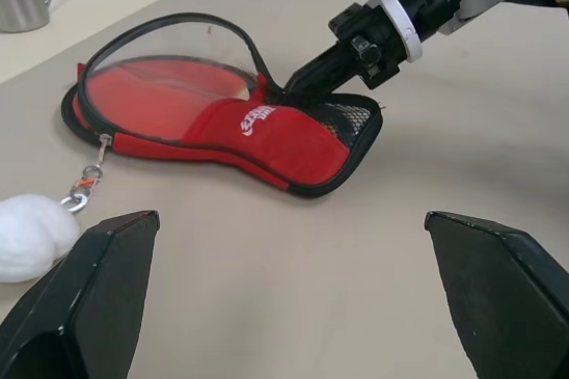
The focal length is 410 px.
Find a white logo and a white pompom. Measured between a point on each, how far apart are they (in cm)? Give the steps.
White logo: at (264, 110), depth ≈ 33.1 cm
White pompom: at (9, 240), depth ≈ 22.0 cm
Offset in the image plane ≈ 16.6 cm
Depth offset = 33.1 - 22.0 = 11.1 cm
Total distance = sqrt(offset in the image plane^2 + depth offset^2) = sqrt(16.6^2 + 11.1^2) = 20.0 cm
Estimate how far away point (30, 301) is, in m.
0.062
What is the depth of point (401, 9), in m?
0.289
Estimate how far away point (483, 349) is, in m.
0.078
